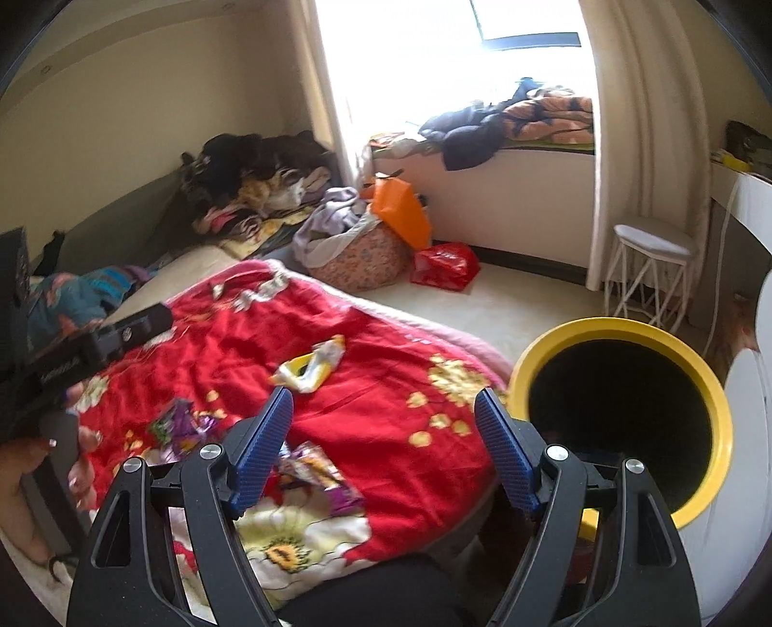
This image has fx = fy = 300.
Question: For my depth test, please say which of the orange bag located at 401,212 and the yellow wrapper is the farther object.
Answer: the orange bag

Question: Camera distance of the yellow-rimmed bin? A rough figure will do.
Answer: 30 centimeters

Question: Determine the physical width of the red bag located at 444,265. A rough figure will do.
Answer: 36 centimeters

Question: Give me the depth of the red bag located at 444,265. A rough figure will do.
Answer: 145 centimeters

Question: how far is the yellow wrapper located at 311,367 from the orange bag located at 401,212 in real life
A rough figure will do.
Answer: 128 centimeters

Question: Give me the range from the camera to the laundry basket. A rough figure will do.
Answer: 147 centimeters

